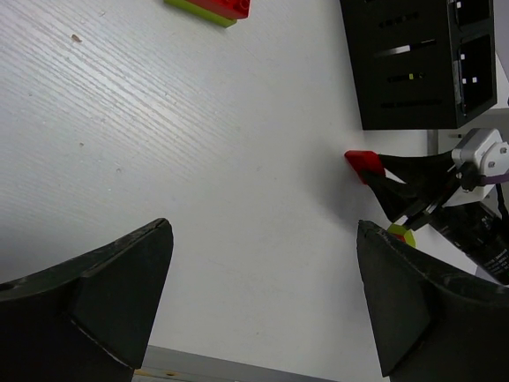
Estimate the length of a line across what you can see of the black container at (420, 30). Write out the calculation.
Real size ≈ 16.7 cm
Edge pixels: (349, 53), (494, 48)
Size in the image = √((494 − 349)² + (53 − 48)²) = 145 px
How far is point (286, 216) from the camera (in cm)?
41.1
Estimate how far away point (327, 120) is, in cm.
43.4
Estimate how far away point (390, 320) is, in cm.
10.5
